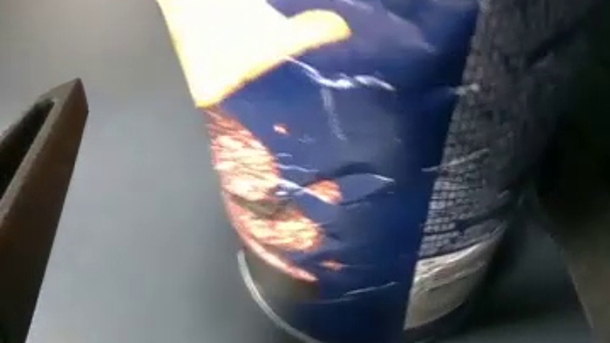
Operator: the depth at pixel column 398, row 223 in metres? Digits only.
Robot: 0.093
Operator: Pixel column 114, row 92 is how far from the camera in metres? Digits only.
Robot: 0.205
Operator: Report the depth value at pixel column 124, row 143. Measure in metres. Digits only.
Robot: 0.191
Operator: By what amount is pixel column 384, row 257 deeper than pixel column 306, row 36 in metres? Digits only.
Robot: 0.036
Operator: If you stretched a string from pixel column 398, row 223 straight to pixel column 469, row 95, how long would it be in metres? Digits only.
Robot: 0.029
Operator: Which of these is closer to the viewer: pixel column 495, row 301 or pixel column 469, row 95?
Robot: pixel column 469, row 95
